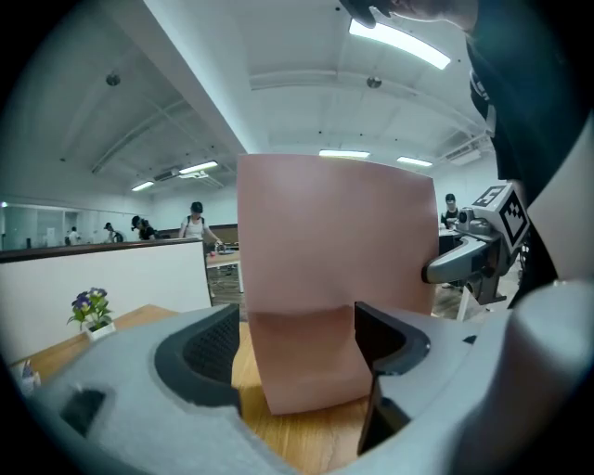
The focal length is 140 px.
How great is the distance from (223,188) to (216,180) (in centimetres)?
42.2

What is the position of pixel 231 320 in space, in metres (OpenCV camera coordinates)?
(-0.037, 0.050, 0.069)

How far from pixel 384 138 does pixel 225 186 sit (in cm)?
507.1

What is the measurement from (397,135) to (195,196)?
646.4 centimetres

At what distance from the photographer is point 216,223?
4.257 meters

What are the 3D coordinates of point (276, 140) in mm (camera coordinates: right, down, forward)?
(-506, -2402, 3155)

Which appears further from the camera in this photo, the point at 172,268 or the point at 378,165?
the point at 172,268

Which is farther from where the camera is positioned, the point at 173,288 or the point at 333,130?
the point at 333,130

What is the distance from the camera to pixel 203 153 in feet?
10.244

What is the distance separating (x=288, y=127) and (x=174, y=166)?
3.696m

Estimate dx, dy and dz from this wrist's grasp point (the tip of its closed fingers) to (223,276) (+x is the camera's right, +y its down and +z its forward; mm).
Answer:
(-1861, 1010, 3138)

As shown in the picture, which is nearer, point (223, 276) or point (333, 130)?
point (333, 130)

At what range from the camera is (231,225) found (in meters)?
4.295

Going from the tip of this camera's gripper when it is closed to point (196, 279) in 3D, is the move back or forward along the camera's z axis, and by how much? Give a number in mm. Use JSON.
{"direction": "forward", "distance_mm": 580}

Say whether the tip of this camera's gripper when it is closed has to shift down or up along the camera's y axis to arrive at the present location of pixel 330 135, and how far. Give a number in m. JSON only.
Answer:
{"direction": "up", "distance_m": 2.537}

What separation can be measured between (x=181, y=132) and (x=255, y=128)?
186.7cm

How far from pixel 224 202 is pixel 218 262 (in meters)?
3.521

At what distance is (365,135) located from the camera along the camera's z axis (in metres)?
2.927

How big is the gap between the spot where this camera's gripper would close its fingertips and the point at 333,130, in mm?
3836

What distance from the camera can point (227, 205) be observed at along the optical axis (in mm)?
4330

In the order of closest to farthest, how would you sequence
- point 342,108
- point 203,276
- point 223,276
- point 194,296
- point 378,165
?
point 378,165, point 194,296, point 203,276, point 342,108, point 223,276

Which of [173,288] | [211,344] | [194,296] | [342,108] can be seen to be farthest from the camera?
[342,108]

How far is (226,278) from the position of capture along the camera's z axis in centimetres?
303.0

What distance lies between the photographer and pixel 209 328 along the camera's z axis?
0.162 feet

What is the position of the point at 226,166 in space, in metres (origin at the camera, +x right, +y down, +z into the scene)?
(-2.109, -2.081, 3.773)

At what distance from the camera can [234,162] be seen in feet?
12.626

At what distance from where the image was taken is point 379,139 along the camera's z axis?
2.996 meters
